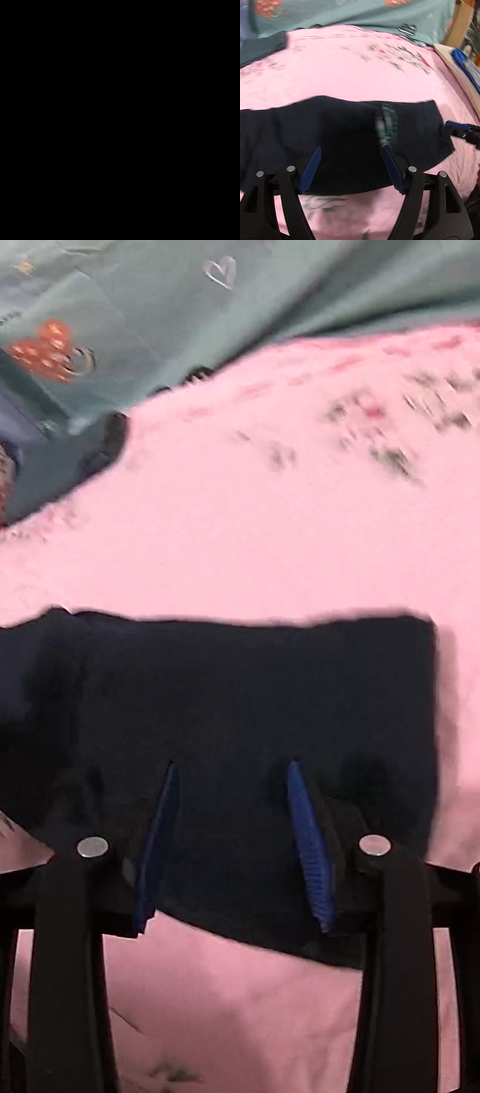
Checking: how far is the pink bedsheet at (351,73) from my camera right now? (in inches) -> Approximately 10.9 inches
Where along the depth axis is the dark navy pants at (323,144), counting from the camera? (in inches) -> Approximately 6.1 inches
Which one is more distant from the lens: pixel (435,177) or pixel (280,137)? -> Pixel (280,137)
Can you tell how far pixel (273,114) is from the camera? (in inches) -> Approximately 5.8 inches
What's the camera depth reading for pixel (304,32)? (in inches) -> Approximately 13.1 inches
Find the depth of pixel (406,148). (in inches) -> Approximately 7.0 inches
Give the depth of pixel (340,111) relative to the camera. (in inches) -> Approximately 6.8 inches
